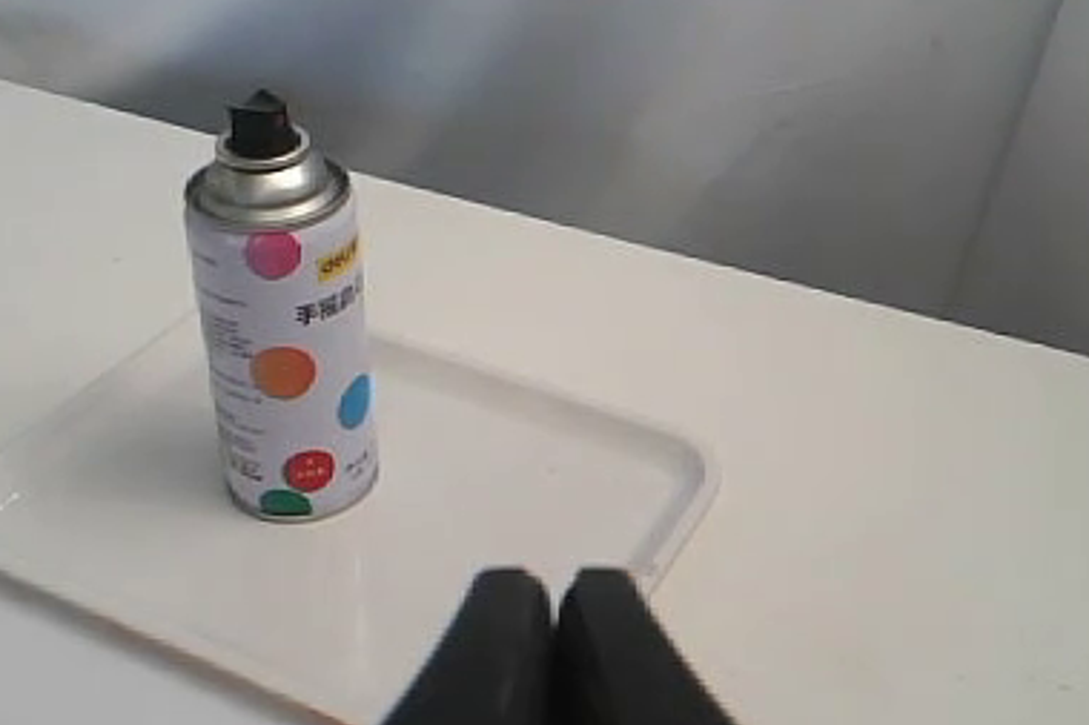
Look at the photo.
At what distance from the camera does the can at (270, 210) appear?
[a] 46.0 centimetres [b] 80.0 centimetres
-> a
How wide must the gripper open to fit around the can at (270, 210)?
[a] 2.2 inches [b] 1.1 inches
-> a
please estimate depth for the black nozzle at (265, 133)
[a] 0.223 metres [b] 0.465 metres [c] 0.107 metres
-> b
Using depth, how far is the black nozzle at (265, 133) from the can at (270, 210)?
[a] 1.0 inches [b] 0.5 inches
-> a
